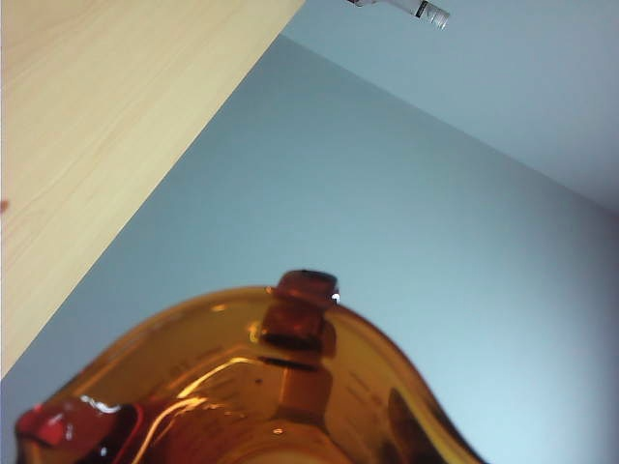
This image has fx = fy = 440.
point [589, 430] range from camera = 1.74 metres.
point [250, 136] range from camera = 2.06 metres.
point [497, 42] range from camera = 1.97 metres.
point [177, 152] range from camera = 0.70 metres.
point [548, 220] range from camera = 2.17 metres.
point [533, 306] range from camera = 1.93 metres.
